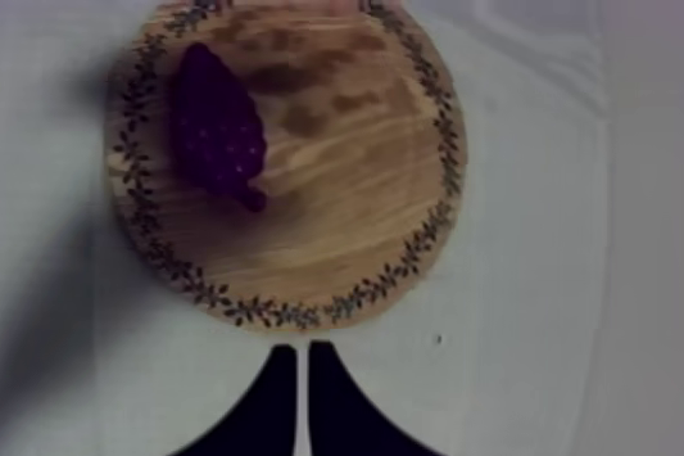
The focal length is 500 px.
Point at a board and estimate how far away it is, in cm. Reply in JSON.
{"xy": [366, 167], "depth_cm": 40.5}
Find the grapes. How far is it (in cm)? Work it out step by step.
Location: (214, 121)
Edges: (168, 127), (262, 127)
Span in the image = 262 - 168 = 94 px
Real span ≈ 6.5 cm
Depth = focal length * real span / span in the image = 500 * 6.5 / 94 = 34.6 cm
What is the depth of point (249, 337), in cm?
38.2
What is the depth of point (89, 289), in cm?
33.6
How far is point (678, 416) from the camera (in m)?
0.432
